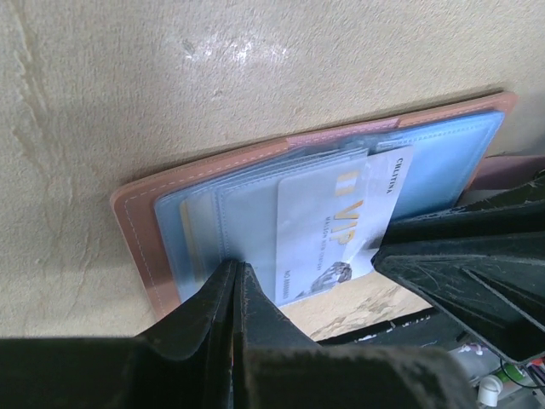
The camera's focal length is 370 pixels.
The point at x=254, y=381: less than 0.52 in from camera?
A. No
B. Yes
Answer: A
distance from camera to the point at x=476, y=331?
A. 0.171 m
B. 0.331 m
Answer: A
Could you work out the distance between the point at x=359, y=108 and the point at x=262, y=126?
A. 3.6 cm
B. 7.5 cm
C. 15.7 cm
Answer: A
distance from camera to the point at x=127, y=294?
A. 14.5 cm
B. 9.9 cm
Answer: A
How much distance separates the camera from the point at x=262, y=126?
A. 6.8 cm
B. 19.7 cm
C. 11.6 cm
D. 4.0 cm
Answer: C
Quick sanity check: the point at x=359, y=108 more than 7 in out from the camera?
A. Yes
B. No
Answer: B
